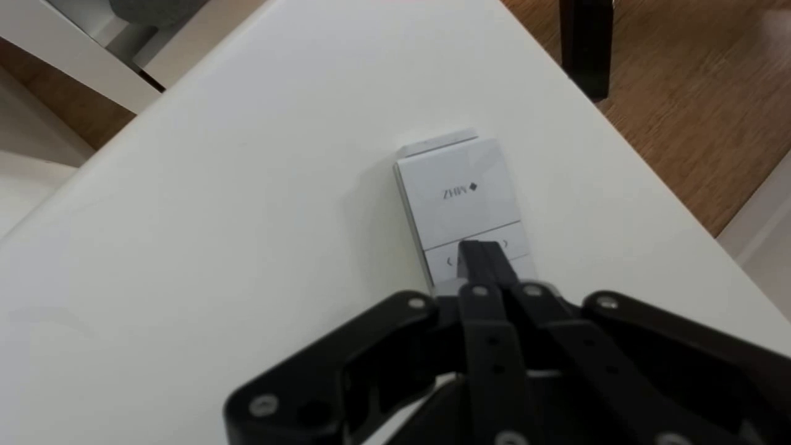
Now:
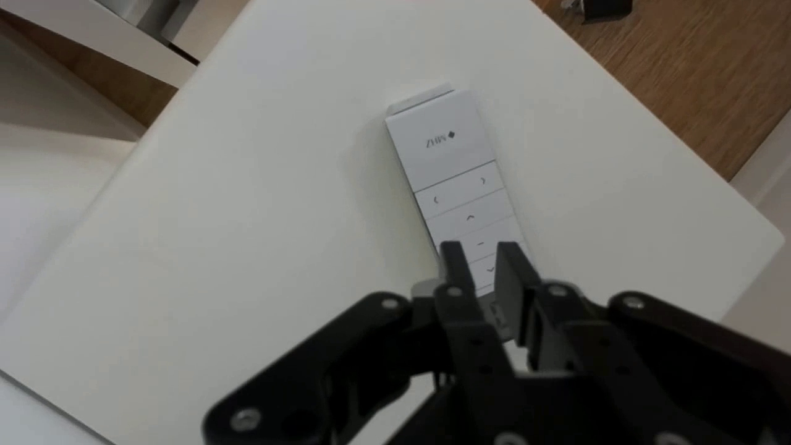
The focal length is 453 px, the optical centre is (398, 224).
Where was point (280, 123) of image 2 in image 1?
[267, 153]
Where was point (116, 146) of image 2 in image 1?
[62, 172]
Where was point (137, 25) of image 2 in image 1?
[106, 46]
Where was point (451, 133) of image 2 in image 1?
[473, 185]
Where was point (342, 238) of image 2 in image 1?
[327, 300]
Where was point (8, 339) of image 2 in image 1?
out of view
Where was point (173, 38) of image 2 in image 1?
[145, 65]
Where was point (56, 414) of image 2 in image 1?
out of view
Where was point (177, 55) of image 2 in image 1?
[147, 84]
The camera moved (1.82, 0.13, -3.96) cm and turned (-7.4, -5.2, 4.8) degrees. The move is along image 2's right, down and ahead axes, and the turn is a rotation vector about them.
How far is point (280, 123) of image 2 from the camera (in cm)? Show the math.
Same point in image 1: (267, 153)
Lens distortion: small
Without the rotation = (267, 153) rotated by (7.4, 5.2, -4.8) degrees = (300, 104)
Shift in x = 300 - 280 = 20 px
Pixels from centre = 300 - 398 = -98 px
Depth = (focal length * move right - pixels from centre * move ahead) / shift = (453 * 1.82 - (-98) * (-3.96)) / 20 = (824.46 - 388.08) / 20 = 436.38 / 20 = 21.8 cm
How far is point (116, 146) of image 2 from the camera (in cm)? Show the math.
Same point in image 1: (62, 172)
Lens distortion: small
Without the rotation = (62, 172) rotated by (7.4, 5.2, -4.8) degrees = (111, 142)
Shift in x = 111 - 116 = -5 px, too small to triangulate
Estimated depth ≈ 65.7 cm
